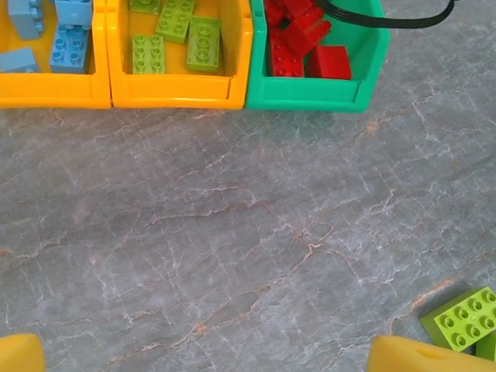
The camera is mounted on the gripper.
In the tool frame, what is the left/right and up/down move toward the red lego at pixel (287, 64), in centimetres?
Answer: You'd move 8.1 centimetres to the right and 5.6 centimetres up.
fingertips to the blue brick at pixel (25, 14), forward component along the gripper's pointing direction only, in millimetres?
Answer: Roughly 315 millimetres ahead of the tips.
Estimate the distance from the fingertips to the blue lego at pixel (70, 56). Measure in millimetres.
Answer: Estimated at 329 millimetres.
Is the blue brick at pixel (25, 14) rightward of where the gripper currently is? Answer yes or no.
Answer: No.
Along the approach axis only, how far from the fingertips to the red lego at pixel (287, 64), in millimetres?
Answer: 324 millimetres forward.
